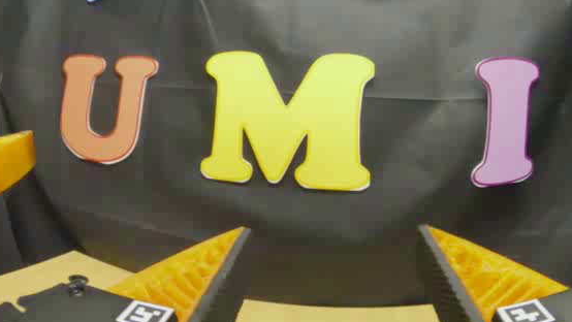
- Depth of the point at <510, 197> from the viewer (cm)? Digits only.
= 62.3
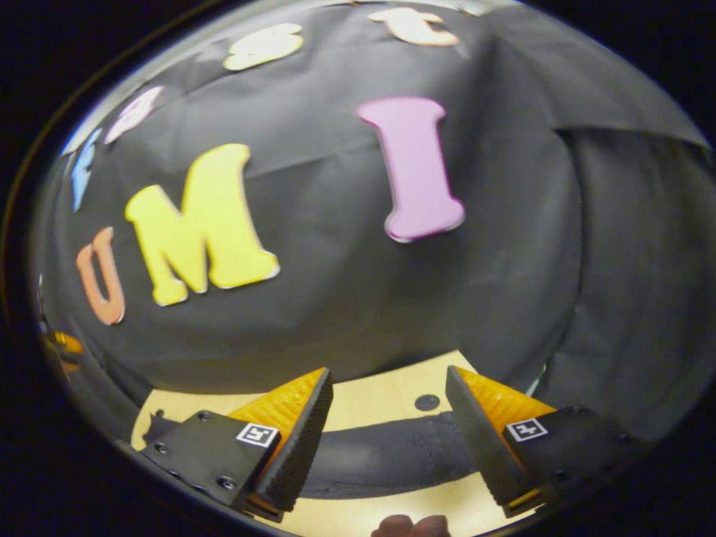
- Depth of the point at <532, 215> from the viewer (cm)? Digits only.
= 44.2
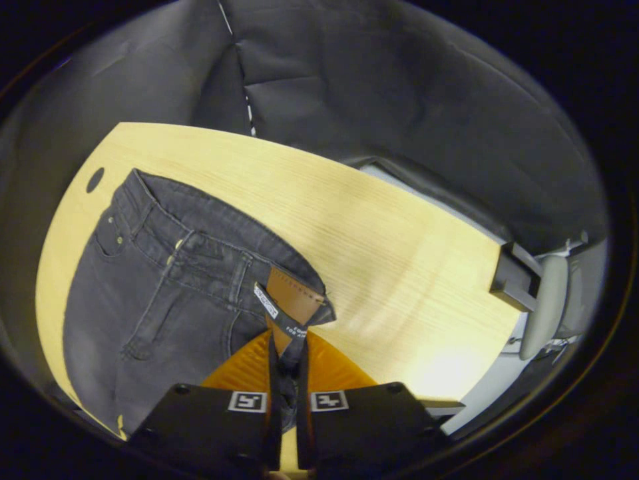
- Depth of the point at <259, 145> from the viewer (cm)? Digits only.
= 19.9
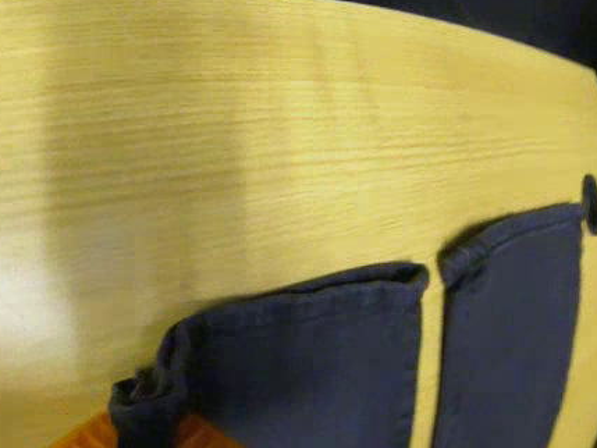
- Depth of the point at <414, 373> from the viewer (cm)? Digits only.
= 19.2
